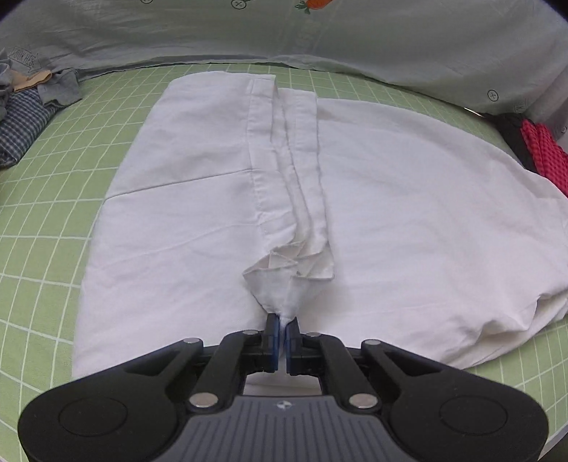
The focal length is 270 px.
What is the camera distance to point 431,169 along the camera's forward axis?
0.871 ft

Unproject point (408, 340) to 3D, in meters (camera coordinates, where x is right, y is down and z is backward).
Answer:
(0.078, 0.067, -0.147)

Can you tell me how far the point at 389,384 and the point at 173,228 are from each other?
6.16 inches

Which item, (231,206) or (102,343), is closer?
(102,343)

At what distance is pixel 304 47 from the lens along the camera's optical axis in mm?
441

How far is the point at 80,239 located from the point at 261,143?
0.592ft

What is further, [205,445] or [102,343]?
[102,343]

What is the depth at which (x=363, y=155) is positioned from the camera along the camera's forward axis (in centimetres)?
25.7

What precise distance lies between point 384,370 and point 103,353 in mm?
144

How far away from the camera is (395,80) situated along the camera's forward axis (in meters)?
0.469

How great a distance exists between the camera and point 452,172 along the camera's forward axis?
27.3 centimetres

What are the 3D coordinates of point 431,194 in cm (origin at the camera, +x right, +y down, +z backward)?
(14.7, -3.9, -24.0)

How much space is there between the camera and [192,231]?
0.171m

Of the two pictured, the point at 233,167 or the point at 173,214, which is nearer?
the point at 173,214

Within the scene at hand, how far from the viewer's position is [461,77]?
1.390 feet

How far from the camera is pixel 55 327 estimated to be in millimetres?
139
